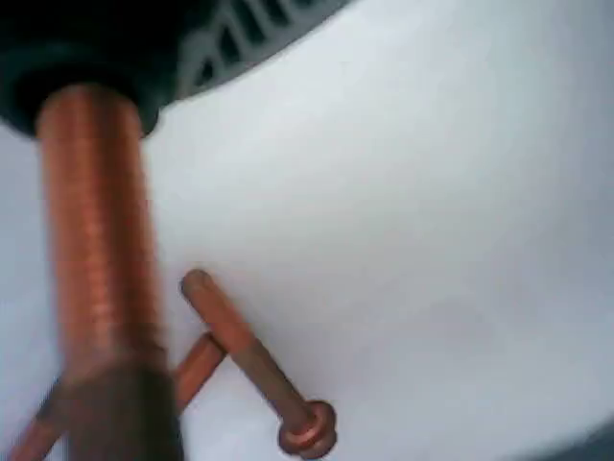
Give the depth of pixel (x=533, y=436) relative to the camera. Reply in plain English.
The distance between the lens and pixel (x=533, y=436) is 195 millimeters.

